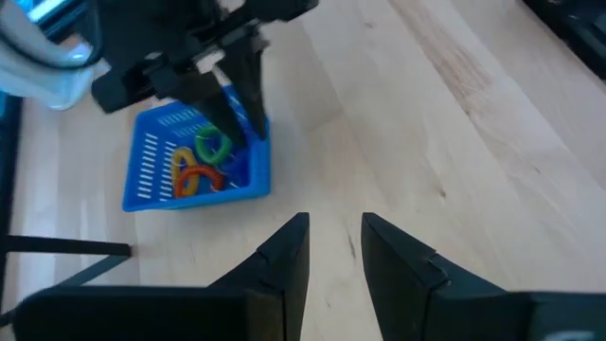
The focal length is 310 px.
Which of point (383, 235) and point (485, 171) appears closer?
point (383, 235)

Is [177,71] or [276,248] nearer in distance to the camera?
[276,248]

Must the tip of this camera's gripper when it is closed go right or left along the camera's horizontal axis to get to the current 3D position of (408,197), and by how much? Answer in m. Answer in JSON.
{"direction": "right", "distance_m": 0.078}

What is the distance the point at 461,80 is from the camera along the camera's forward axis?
27.8cm

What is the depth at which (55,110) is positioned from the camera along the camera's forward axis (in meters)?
0.52

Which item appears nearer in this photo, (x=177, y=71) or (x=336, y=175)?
(x=177, y=71)

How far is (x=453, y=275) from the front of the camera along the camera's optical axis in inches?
2.51

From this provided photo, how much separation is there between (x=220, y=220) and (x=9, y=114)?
0.51 meters

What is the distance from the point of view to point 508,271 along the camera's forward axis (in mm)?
222

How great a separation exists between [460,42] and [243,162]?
9.67 inches

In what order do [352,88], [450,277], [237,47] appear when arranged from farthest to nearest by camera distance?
[352,88] → [237,47] → [450,277]

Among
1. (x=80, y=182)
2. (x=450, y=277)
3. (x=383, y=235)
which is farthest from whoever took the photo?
(x=80, y=182)

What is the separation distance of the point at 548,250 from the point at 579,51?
168 millimetres

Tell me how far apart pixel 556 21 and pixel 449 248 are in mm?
216

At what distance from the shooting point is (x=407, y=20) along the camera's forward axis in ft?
1.04

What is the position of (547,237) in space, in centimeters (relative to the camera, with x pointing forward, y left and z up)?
(22.0, -17.5, -4.6)

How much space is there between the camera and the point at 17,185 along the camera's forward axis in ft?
1.60

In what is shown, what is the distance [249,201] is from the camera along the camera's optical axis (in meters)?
0.32

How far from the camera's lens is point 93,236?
39.1 cm

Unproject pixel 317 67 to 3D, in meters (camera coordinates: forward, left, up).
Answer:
(0.342, -0.013, 0.118)

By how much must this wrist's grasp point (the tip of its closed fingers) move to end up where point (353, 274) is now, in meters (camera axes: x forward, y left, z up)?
(0.151, -0.031, -0.067)

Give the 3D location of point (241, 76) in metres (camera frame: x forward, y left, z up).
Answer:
(0.227, 0.047, 0.072)

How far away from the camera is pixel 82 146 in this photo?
18.02 inches

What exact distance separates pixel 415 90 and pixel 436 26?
73 millimetres

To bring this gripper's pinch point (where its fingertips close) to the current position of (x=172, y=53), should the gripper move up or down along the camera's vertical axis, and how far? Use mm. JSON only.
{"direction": "up", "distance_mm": 103}

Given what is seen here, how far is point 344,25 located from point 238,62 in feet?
0.59

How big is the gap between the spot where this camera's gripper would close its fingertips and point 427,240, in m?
0.17
